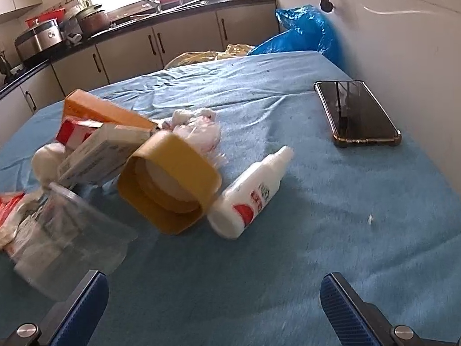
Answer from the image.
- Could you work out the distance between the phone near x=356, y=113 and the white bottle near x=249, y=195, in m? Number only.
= 0.196
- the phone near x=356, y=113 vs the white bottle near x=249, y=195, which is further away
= phone
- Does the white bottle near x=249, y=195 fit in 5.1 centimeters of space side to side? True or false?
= True.
